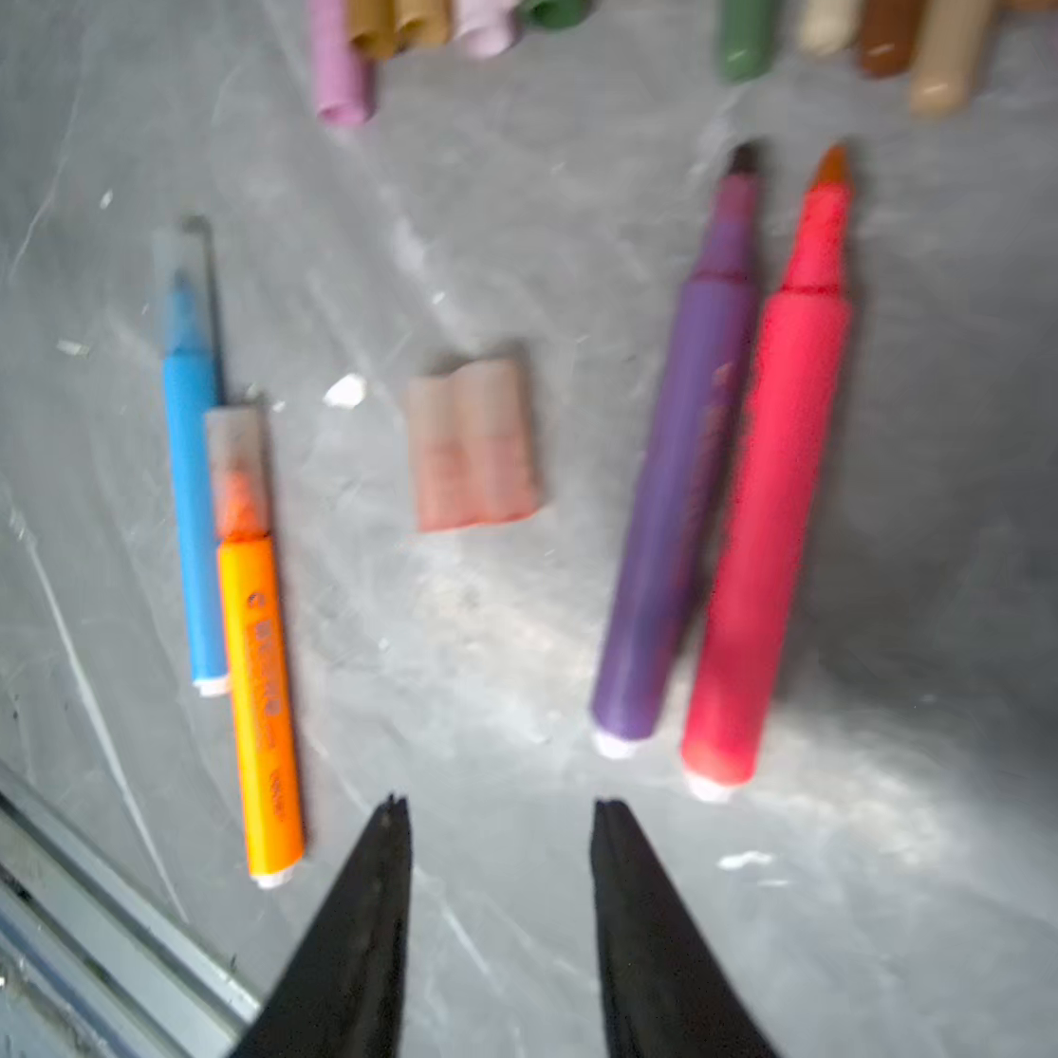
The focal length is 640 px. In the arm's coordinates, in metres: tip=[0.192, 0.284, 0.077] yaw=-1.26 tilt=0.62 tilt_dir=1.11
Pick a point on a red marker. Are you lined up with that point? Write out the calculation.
Red marker: at (810, 312)
Spot straight below the gripper: (596, 699)
Error right in the image: about 0.041 m
Error up in the image: about 0.076 m
Image right, in the arm's axes = (cos(yaw), sin(yaw)) = (cos(-1.26), sin(-1.26)) = (0.306, -0.952)
Image up, in the arm's axes = (-sin(yaw), cos(yaw)) = (0.952, 0.306)
Move = error right * image right + error up * image up = 0.041 * (0.306, -0.952) + 0.076 * (0.952, 0.306) = (0.085, -0.016) m
Goal = tip + move = (0.192, 0.284) + (0.085, -0.016) = (0.277, 0.268) m
Length of the move = sqrt(0.085^2 + (-0.016)^2) = 0.086 m
Lined up (within 0.02 m)? 0.086 >= 0.02, so no
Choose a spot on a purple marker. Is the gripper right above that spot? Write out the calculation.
Purple marker: at (715, 312)
Spot straight below the gripper: (596, 699)
Error right in the image: about 0.024 m
Error up in the image: about 0.077 m
Image right, in the arm's axes = (cos(yaw), sin(yaw)) = (cos(-1.26), sin(-1.26)) = (0.306, -0.952)
Image up, in the arm's axes = (-sin(yaw), cos(yaw)) = (0.952, 0.306)
Move = error right * image right + error up * image up = 0.024 * (0.306, -0.952) + 0.077 * (0.952, 0.306) = (0.081, 0.001) m
Goal = tip + move = (0.192, 0.284) + (0.081, 0.001) = (0.273, 0.285) m
Length of the move = sqrt(0.081^2 + 0.001^2) = 0.081 m
Lined up (within 0.02 m)? 0.081 >= 0.02, so no
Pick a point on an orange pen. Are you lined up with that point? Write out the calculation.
Orange pen: at (235, 427)
Spot straight below the gripper: (596, 699)
Error right in the image: about -0.111 m
Error up in the image: about 0.058 m
Image right, in the arm's axes = (cos(yaw), sin(yaw)) = (cos(-1.26), sin(-1.26)) = (0.306, -0.952)
Image up, in the arm's axes = (-sin(yaw), cos(yaw)) = (0.952, 0.306)
Move = error right * image right + error up * image up = -0.111 * (0.306, -0.952) + 0.058 * (0.952, 0.306) = (0.021, 0.123) m
Goal = tip + move = (0.192, 0.284) + (0.021, 0.123) = (0.213, 0.407) m
Length of the move = sqrt(0.021^2 + 0.123^2) = 0.125 m
Lined up (within 0.02 m)? 0.125 >= 0.02, so no
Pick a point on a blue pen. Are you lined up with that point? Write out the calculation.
Blue pen: at (178, 249)
Spot straight below the gripper: (596, 699)
Error right in the image: about -0.130 m
Error up in the image: about 0.108 m
Image right, in the arm's axes = (cos(yaw), sin(yaw)) = (cos(-1.26), sin(-1.26)) = (0.306, -0.952)
Image up, in the arm's axes = (-sin(yaw), cos(yaw)) = (0.952, 0.306)
Move = error right * image right + error up * image up = -0.130 * (0.306, -0.952) + 0.108 * (0.952, 0.306) = (0.063, 0.157) m
Goal = tip + move = (0.192, 0.284) + (0.063, 0.157) = (0.255, 0.441) m
Length of the move = sqrt(0.063^2 + 0.157^2) = 0.169 m
Lined up (within 0.02 m)? 0.169 >= 0.02, so no
